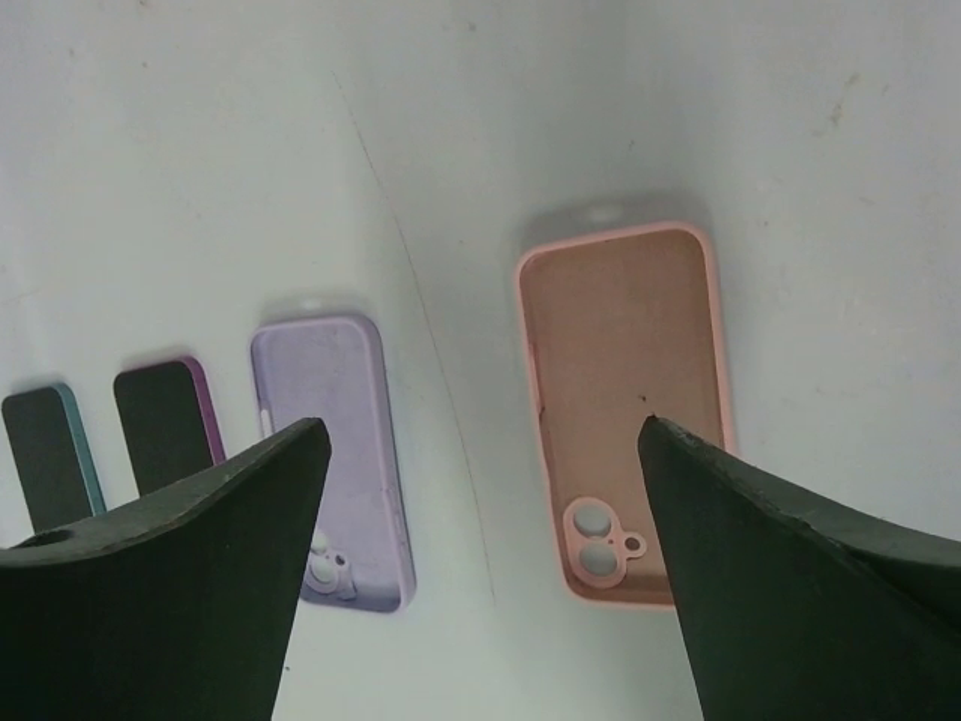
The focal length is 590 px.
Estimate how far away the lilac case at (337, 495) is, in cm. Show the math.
True size ≈ 15.3 cm
Edges: (312, 318), (353, 607)
Apparent size = √((353 - 312)² + (607 - 318)²) = 292 px
Depth = focal length · true size / apparent size = 590 · 15.3 / 292 = 30.9 cm
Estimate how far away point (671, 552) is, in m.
0.127
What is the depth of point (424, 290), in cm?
26.3
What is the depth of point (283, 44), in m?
0.271
